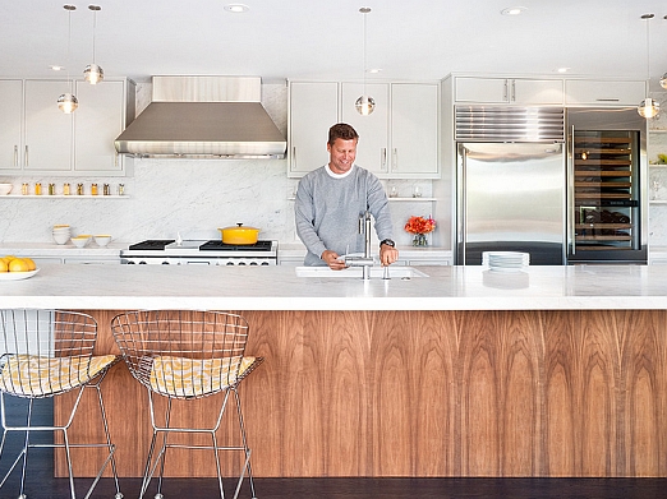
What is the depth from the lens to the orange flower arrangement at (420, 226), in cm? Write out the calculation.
Edges: (404, 225), (436, 226)
Actual span across the line of sight ≈ 25.7 cm
Apparent span = sqrt((436 - 404)^2 + (226 - 225)^2) = 32 px
Focal length ≈ 680 px
Distance from the camera = focal length * actual span / apparent span = 680 * 25.7 / 32 = 546.1 cm
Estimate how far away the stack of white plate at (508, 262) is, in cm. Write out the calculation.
Edges: (482, 261), (529, 261)
Actual span across the line of sight ≈ 23.0 cm
Apparent span = 529 - 482 = 47 px
Distance from the camera = focal length * actual span / apparent span = 680 * 23.0 / 47 = 332.8 cm
